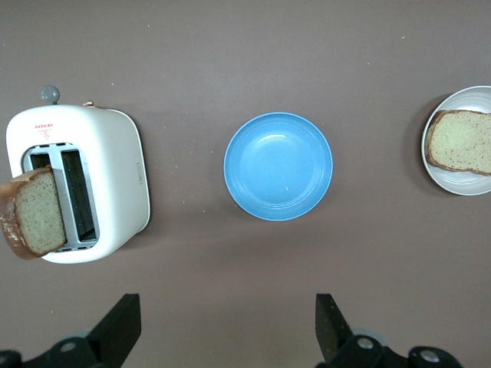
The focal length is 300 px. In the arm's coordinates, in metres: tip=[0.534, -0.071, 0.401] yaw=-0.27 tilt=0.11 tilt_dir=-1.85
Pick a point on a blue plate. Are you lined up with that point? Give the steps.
Blue plate: pixel (278, 157)
Going straight down, the gripper lands at: (242, 178)
Gap right in the image ≈ 0.068 m
Gap up in the image ≈ 0.038 m
Image right, in the arm's axes = (cos(yaw), sin(yaw)) = (cos(-0.27), sin(-0.27)) = (0.964, -0.267)
Image up, in the arm's axes = (-sin(yaw), cos(yaw)) = (0.267, 0.964)
Move = gap right × image right + gap up × image up = 0.068 × (0.964, -0.267) + 0.038 × (0.267, 0.964) = (0.076, 0.018) m
Target = tip + move = (0.534, -0.071) + (0.076, 0.018) = (0.610, -0.053) m
Length of the move = √(0.076² + 0.018²) = 0.078 m
Lined up (within 0.02 m)? 0.078 ≥ 0.02, so no
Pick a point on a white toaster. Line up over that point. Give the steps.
White toaster: pixel (90, 146)
Going straight down, the gripper lands at: (242, 178)
Gap right in the image ≈ -0.198 m
Gap up in the image ≈ 0.075 m
Image right, in the arm's axes = (cos(yaw), sin(yaw)) = (cos(-0.27), sin(-0.27)) = (0.964, -0.267)
Image up, in the arm's axes = (-sin(yaw), cos(yaw)) = (0.267, 0.964)
Move = gap right × image right + gap up × image up = -0.198 × (0.964, -0.267) + 0.075 × (0.267, 0.964) = (-0.171, 0.125) m
Target = tip + move = (0.534, -0.071) + (-0.171, 0.125) = (0.363, 0.054) m
Length of the move = √((-0.171)² + 0.125²) = 0.212 m
Lined up to begin with (within 0.02 m)? 0.212 ≥ 0.02, so no
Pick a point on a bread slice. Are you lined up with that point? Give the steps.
Bread slice: pixel (31, 220)
Going straight down, the gripper lands at: (242, 178)
Gap right in the image ≈ -0.254 m
Gap up in the image ≈ -0.011 m
Image right, in the arm's axes = (cos(yaw), sin(yaw)) = (cos(-0.27), sin(-0.27)) = (0.964, -0.267)
Image up, in the arm's axes = (-sin(yaw), cos(yaw)) = (0.267, 0.964)
Move = gap right × image right + gap up × image up = -0.254 × (0.964, -0.267) + (-0.011) × (0.267, 0.964) = (-0.248, 0.057) m
Target = tip + move = (0.534, -0.071) + (-0.248, 0.057) = (0.286, -0.014) m
Length of the move = √((-0.248)² + 0.057²) = 0.254 m
Lined up (within 0.02 m)? 0.254 ≥ 0.02, so no
